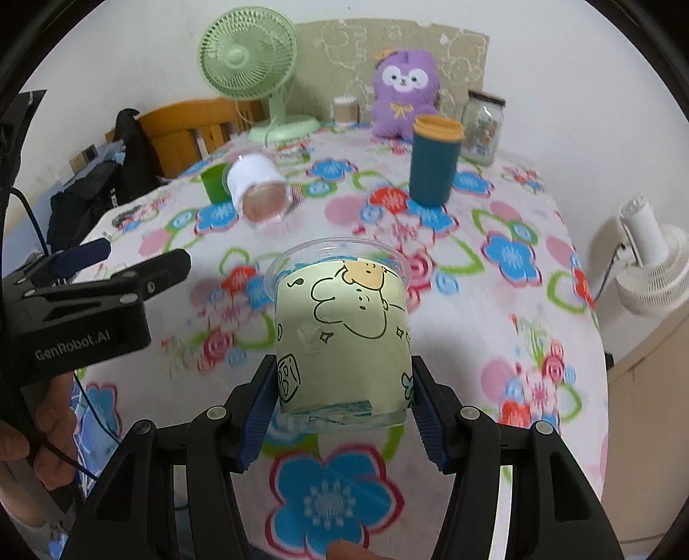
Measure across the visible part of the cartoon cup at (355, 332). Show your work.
Actual size ≈ 5.3 cm
Edge pixels: (276, 339), (408, 328)
Size in the image = √((408 - 276)² + (339 - 328)²) = 132 px
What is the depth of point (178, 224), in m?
0.313
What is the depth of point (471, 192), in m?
0.336
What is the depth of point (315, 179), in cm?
35.9
